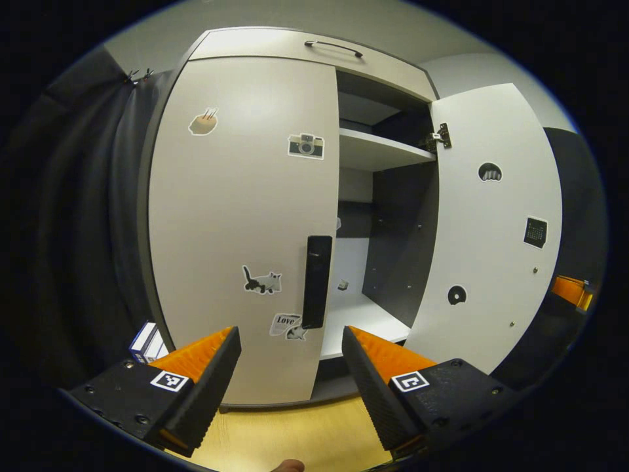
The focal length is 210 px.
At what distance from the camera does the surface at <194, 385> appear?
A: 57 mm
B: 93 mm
A
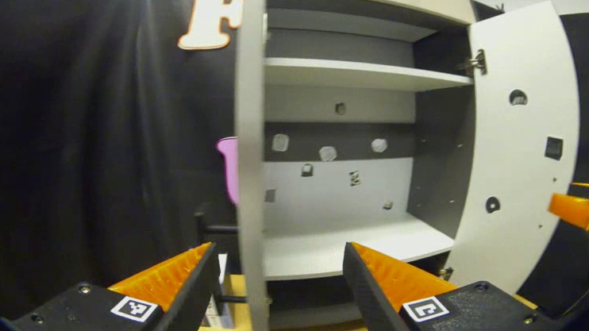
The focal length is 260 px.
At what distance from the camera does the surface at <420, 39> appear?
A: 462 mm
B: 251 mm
B
